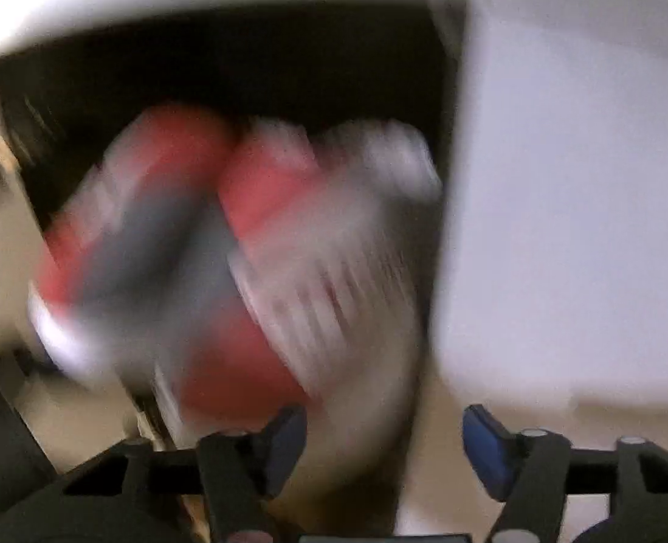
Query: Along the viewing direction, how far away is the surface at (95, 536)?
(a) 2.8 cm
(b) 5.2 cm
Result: b
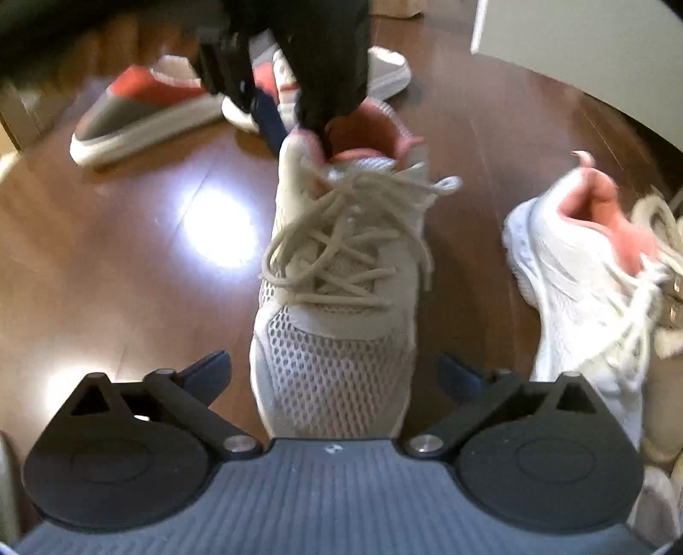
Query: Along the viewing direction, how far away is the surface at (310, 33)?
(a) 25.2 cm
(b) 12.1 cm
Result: b
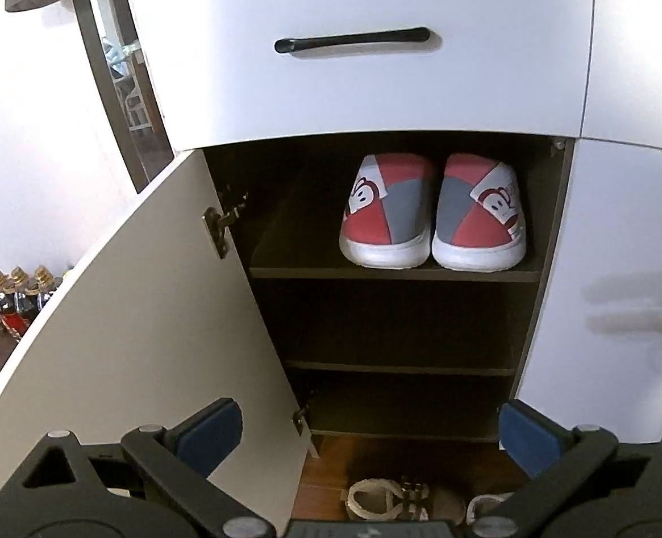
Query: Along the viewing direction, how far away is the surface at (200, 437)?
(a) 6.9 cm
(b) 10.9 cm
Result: b
